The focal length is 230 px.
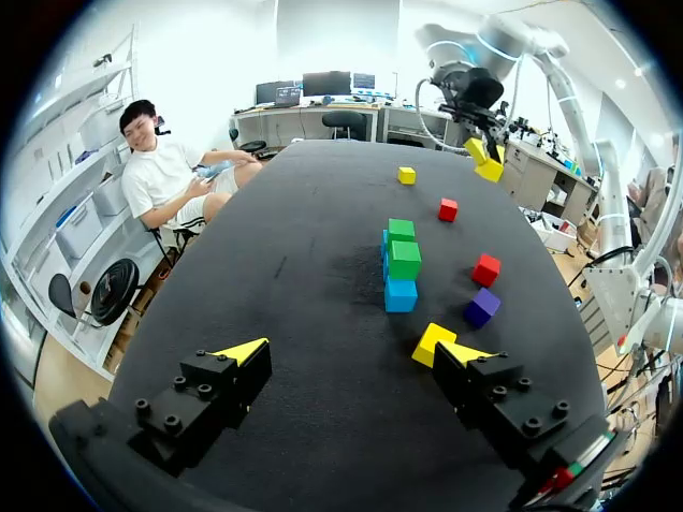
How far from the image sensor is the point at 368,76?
217.8 centimetres

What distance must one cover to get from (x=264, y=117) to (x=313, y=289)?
10.450ft

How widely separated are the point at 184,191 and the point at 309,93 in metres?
2.263

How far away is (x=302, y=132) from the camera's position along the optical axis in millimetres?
2648

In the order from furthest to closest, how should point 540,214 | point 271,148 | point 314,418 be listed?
1. point 271,148
2. point 540,214
3. point 314,418

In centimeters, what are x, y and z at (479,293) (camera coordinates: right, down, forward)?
(15.9, 4.3, 22.4)

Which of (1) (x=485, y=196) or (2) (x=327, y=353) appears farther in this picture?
(1) (x=485, y=196)

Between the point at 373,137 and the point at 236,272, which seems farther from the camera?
the point at 373,137

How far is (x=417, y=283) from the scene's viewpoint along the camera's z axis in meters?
0.276

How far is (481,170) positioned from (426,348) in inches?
10.41

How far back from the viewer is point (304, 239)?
1.104 feet

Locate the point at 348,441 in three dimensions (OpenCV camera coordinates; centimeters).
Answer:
(0.4, 15.9, 14.5)

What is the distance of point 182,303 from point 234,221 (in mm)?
183

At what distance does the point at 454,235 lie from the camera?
35.0 cm

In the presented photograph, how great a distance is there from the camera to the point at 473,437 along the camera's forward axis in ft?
0.437

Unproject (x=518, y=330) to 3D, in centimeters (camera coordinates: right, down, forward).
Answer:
(22.5, 9.4, 21.3)

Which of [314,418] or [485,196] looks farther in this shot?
[485,196]

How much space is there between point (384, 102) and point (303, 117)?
3.444 ft

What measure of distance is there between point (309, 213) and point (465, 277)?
0.274 m

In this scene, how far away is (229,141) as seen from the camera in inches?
89.52

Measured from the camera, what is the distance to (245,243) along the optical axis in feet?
1.090

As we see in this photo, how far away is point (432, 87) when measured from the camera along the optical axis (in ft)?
6.844

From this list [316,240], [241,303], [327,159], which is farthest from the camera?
[327,159]
